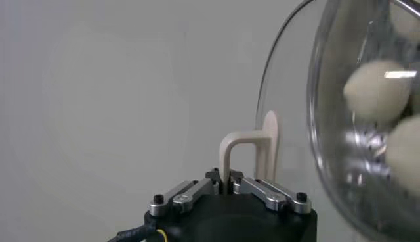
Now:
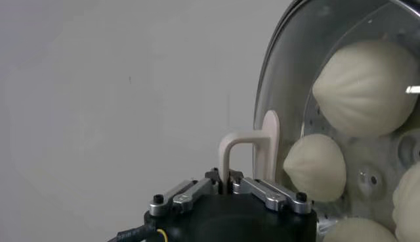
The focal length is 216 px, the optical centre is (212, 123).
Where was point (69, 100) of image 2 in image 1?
[130, 56]
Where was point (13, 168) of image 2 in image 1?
[81, 117]
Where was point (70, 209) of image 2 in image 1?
[127, 155]
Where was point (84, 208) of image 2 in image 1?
[140, 155]
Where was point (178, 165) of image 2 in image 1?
[226, 117]
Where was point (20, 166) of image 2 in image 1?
[87, 116]
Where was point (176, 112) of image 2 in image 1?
[227, 67]
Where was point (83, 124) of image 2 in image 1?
[142, 78]
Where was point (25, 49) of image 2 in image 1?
[96, 11]
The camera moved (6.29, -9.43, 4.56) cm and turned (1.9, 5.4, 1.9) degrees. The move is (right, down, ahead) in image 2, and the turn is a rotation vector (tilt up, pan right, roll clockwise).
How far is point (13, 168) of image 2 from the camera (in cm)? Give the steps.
Match in image 1: (81, 117)
Lens distortion: small
With the camera's turn undone = (81, 117) rotated by (-1.9, -5.4, -1.9) degrees = (51, 129)
Shift in y = 129 - 168 = -39 px
Pixels from centre = 129 - 123 = 6 px
Depth = (focal length * move down - pixels from centre * move ahead) / shift = (216 * (-9.43) - 6 * 4.56) / (-39) = (-2036.88 - 27.36) / (-39) = -2064.24 / (-39) = 52.9 cm
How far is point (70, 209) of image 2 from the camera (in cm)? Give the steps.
Match in image 1: (127, 155)
Lens distortion: small
With the camera's turn undone = (127, 155) rotated by (-1.9, -5.4, -1.9) degrees = (103, 167)
Shift in y = 167 - 209 = -42 px
Pixels from centre = 167 - 123 = 44 px
Depth = (focal length * move down - pixels from centre * move ahead) / shift = (216 * (-9.43) - 44 * 4.56) / (-42) = (-2036.88 - 200.64) / (-42) = -2237.52 / (-42) = 53.3 cm
